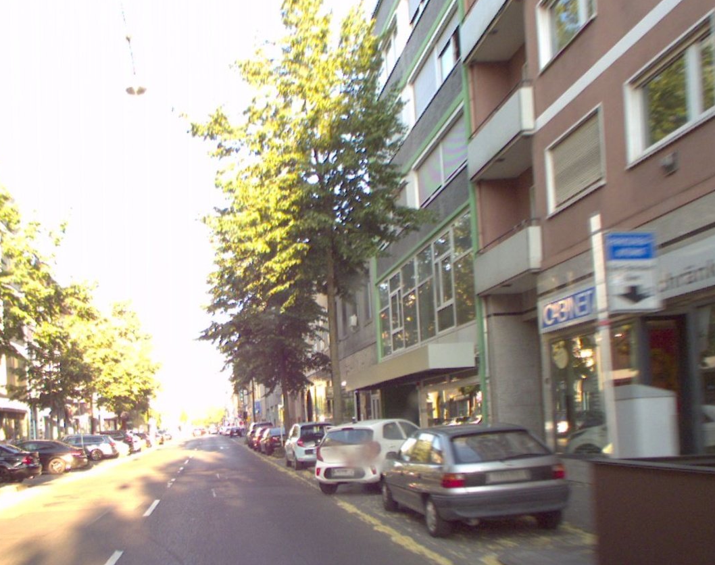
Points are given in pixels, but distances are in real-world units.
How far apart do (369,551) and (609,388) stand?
7.82 metres

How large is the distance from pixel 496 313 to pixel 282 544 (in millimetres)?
10382

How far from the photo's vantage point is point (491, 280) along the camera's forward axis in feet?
54.5

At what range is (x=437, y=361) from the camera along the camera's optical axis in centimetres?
1726

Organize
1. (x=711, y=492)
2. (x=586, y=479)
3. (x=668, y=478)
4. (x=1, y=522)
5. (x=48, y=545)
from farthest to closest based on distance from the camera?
(x=1, y=522) → (x=48, y=545) → (x=586, y=479) → (x=668, y=478) → (x=711, y=492)

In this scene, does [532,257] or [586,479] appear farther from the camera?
[532,257]

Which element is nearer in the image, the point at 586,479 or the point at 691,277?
the point at 586,479

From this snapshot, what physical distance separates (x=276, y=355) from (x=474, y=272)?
658 inches

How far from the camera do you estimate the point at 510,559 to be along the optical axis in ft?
22.2

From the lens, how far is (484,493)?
8.15 metres

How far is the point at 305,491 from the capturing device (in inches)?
571

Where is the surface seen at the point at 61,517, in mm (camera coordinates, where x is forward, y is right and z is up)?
(10522, -5328, -4086)

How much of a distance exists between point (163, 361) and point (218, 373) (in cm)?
2005

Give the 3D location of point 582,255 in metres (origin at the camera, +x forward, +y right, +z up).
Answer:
(13.51, 3.82, 0.34)

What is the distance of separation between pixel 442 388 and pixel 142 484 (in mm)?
9290

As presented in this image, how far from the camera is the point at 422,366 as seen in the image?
1767 cm

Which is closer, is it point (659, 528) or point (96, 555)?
point (659, 528)

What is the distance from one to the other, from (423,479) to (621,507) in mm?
4472

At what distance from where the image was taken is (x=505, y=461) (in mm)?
8326

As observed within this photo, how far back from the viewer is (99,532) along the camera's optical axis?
870cm

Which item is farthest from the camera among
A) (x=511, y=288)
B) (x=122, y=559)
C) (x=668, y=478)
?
(x=511, y=288)

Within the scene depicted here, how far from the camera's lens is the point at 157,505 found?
469 inches

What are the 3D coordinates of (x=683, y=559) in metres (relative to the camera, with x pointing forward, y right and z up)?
(4.00, 1.78, -1.56)
